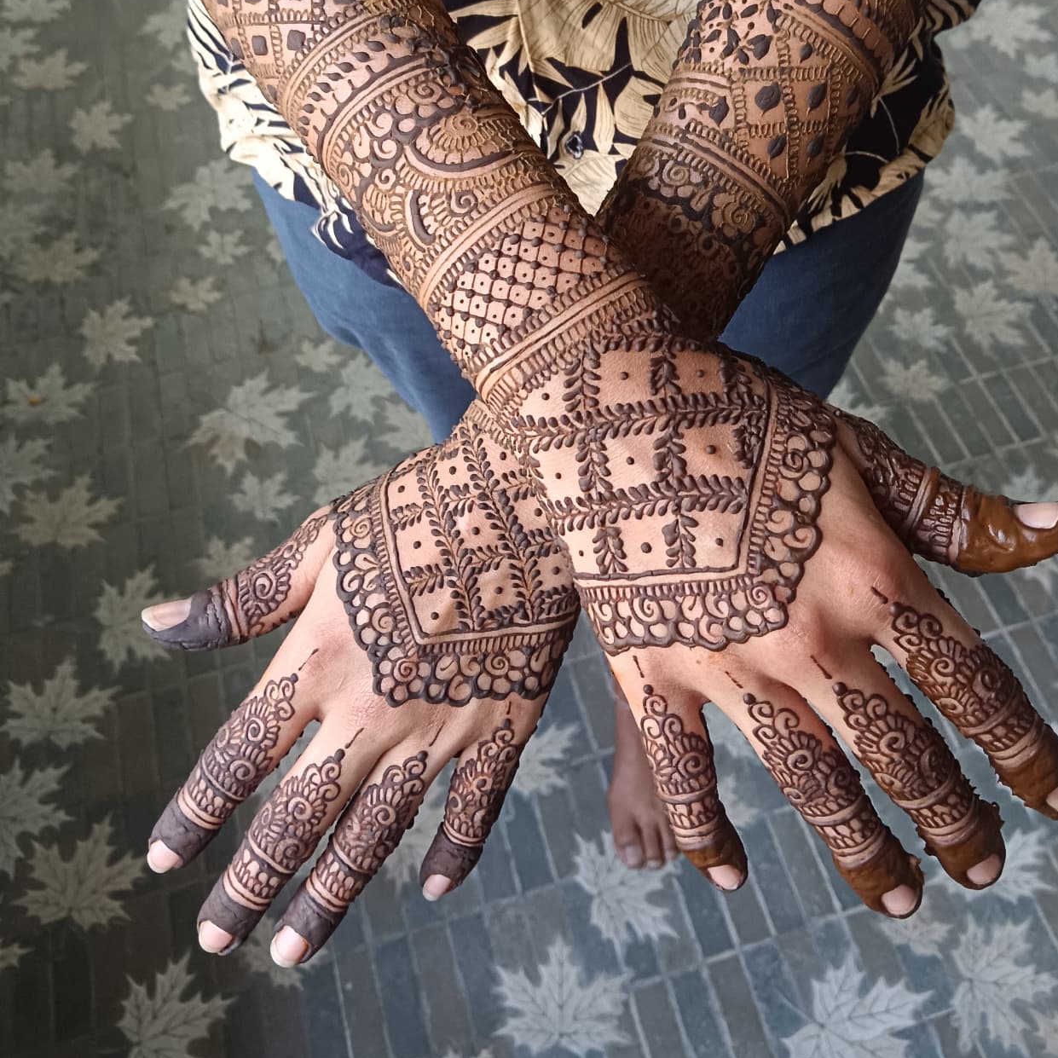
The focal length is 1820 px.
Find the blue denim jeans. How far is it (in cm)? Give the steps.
Position in the image: (761, 326)
Opposite edges: (315, 316), (884, 291)
Span in pixels = √((884 − 315)² + (316 − 291)²) = 570 px
Actual span ≈ 35.0 cm
Distance from the camera = focal length × actual span / span in pixels = 1820 × 35.0 / 570 = 111.8 cm
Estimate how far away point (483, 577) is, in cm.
83.4
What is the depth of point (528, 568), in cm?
84.0
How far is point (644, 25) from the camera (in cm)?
99.1
